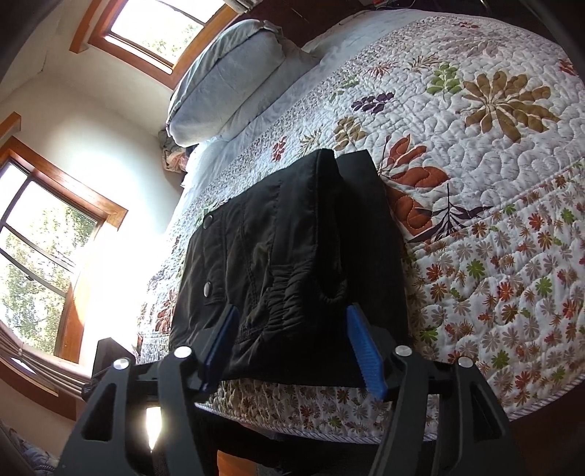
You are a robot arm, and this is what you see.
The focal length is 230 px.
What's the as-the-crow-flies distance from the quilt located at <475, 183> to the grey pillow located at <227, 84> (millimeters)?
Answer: Around 983 mm.
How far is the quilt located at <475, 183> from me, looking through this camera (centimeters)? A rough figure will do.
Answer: About 14 cm from the camera.
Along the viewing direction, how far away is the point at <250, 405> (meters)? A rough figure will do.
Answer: That's 0.24 m.
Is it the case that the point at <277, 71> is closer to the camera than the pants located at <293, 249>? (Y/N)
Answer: N
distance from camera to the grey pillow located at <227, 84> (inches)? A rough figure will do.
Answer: Around 29 in.
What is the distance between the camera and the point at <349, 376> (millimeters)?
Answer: Somewhere near 134 mm.
